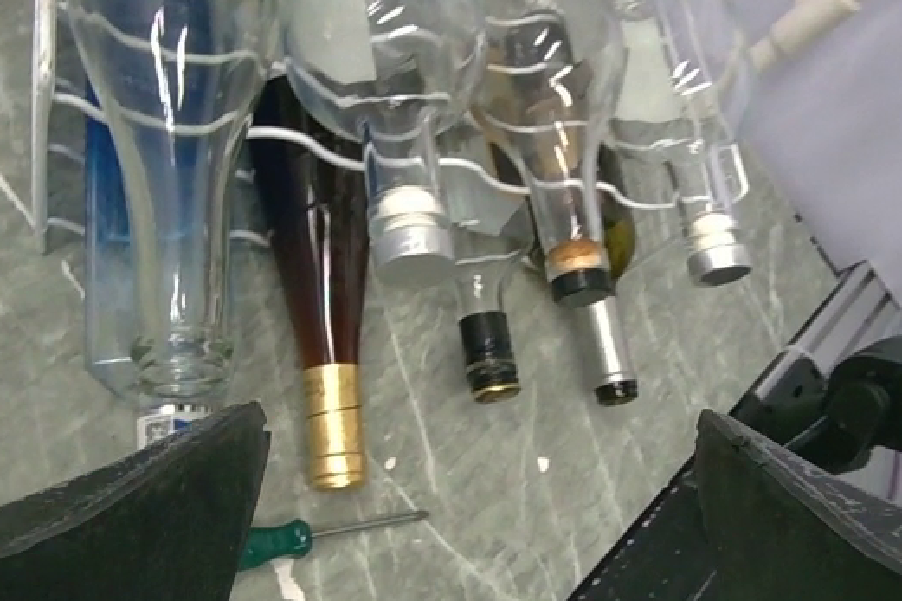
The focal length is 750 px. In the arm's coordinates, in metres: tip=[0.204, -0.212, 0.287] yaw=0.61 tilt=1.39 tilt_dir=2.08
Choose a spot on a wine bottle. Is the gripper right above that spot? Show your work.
Wine bottle: at (314, 194)
Spot straight below the gripper: (201, 593)
Gap right in the image ≈ 0.007 m
Gap up in the image ≈ 0.197 m
Image right, in the arm's axes = (cos(yaw), sin(yaw)) = (cos(0.61), sin(0.61)) = (0.820, 0.573)
Image up, in the arm's axes = (-sin(yaw), cos(yaw)) = (-0.573, 0.820)
Move = gap right × image right + gap up × image up = 0.007 × (0.820, 0.573) + 0.197 × (-0.573, 0.820) = (-0.107, 0.166) m
Target = tip + move = (0.204, -0.212) + (-0.107, 0.166) = (0.097, -0.046) m
Length of the move = √((-0.107)² + 0.166²) = 0.197 m
Lined up (within 0.02 m)? 0.197 ≥ 0.02, so no
